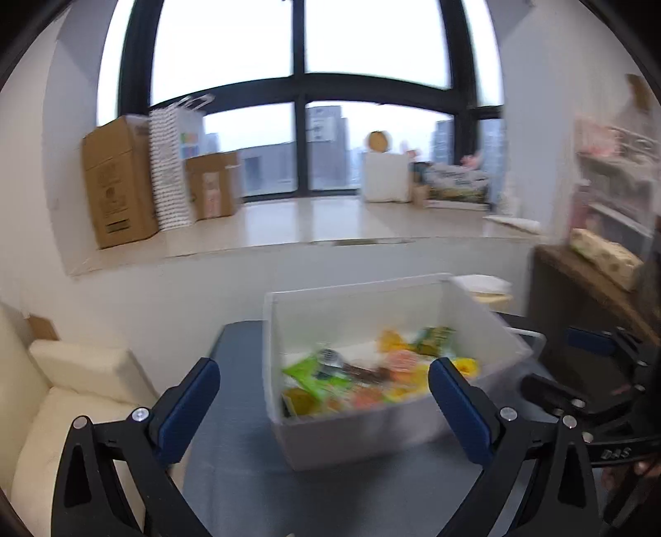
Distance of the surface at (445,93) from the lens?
Roughly 30.5 inches from the viewpoint.

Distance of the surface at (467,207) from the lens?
Roughly 31.8 inches from the viewpoint.

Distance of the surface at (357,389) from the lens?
Roughly 11.9 inches from the viewpoint.

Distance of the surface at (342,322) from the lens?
Roughly 15.3 inches from the viewpoint.

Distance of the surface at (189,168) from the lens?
Roughly 25.2 inches from the viewpoint.

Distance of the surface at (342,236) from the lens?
Roughly 20.4 inches from the viewpoint.

